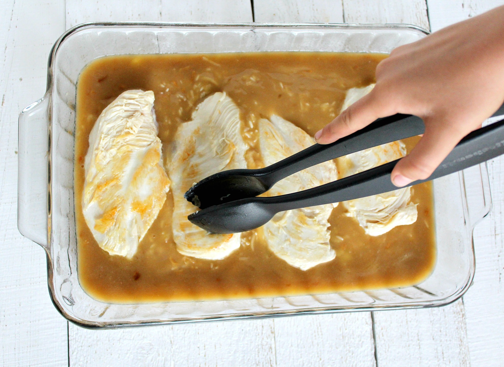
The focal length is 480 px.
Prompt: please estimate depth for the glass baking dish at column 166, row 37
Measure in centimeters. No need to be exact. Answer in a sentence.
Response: The range from the camera to the glass baking dish at column 166, row 37 is 41 cm.

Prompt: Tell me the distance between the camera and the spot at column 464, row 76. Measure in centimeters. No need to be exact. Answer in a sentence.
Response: Along the camera's viewing axis, the spot at column 464, row 76 is 27 cm out.

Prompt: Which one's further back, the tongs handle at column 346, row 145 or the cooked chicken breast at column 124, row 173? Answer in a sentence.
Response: Comparing the tongs handle at column 346, row 145 with the cooked chicken breast at column 124, row 173, the object at greater depth is the cooked chicken breast.

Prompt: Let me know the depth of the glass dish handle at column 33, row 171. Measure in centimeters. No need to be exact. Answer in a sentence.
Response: The camera is separated from the glass dish handle at column 33, row 171 by 40 cm.

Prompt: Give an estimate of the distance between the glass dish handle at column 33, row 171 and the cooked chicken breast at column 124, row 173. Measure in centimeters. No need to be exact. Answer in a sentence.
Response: The segment joining the glass dish handle at column 33, row 171 and the cooked chicken breast at column 124, row 173 has a length of 8 cm.

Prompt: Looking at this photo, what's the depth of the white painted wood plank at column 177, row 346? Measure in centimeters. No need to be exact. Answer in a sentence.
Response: The white painted wood plank at column 177, row 346 is at a depth of 43 cm.

